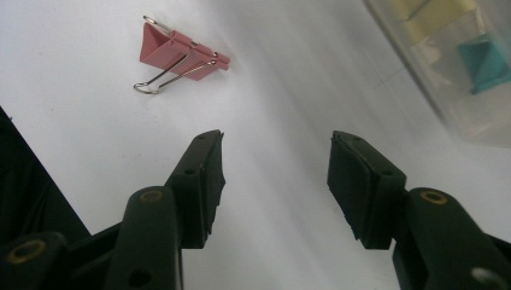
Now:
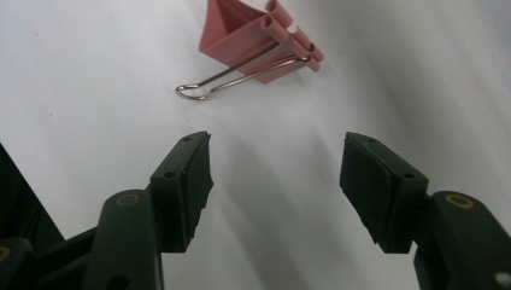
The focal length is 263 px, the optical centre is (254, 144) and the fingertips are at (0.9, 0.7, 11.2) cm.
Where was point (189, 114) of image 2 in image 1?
[148, 104]
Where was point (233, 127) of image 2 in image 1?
[183, 115]
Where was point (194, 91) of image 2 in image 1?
[147, 87]
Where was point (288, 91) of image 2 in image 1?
[214, 85]
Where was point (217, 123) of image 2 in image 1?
[171, 112]
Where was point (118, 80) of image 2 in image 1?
[95, 81]
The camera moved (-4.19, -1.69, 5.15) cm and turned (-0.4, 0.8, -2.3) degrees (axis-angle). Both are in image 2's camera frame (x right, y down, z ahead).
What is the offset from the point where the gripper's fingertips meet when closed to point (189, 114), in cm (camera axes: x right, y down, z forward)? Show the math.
Match in image 1: (148, 104)
Lens distortion: small
Corrected for the turn = (148, 104) rotated by (0.4, -0.8, 2.3) degrees = (145, 98)
Parallax in x = 145 - 189 = -44 px
Pixels from centre = 145 - 254 = -109 px
Depth = (focal length * move right - pixels from centre * move ahead) / parallax = (263 * (-4.19) - (-109) * 5.15) / (-44) = (-1101.97 - (-561.35)) / (-44) = -540.62 / (-44) = 12.3 cm
Right of the camera = (x - centre x) * depth / focal length = (189 - 254) * 12.3 / 263 = -3.0 cm
Down from the camera = (y - centre y) * depth / focal length = (114 - 144) * 12.3 / 263 = -1.4 cm
From the fingertips = (right, down, depth) - fingertips = (-3.0, -1.4, 12.3) - (0.9, 0.7, 11.2) = (-3.9, -2.1, 1.1) cm
Would the fingertips close on that exact spot? no
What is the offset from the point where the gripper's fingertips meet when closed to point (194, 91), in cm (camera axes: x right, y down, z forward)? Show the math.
Match in image 1: (147, 87)
Lens distortion: small
Corrected for the turn = (147, 87) rotated by (0.4, -0.8, 2.3) degrees = (145, 80)
Parallax in x = 145 - 194 = -49 px
Pixels from centre = 145 - 254 = -109 px
Depth = (focal length * move right - pixels from centre * move ahead) / parallax = (263 * (-4.19) - (-109) * 5.15) / (-49) = (-1101.97 - (-561.35)) / (-49) = -540.62 / (-49) = 11.0 cm
Right of the camera = (x - centre x) * depth / focal length = (194 - 254) * 11.0 / 263 = -2.5 cm
Down from the camera = (y - centre y) * depth / focal length = (91 - 144) * 11.0 / 263 = -2.2 cm
From the fingertips = (right, down, depth) - fingertips = (-2.5, -2.2, 11.0) - (0.9, 0.7, 11.2) = (-3.4, -2.9, -0.2) cm
Would the fingertips close on that exact spot? no
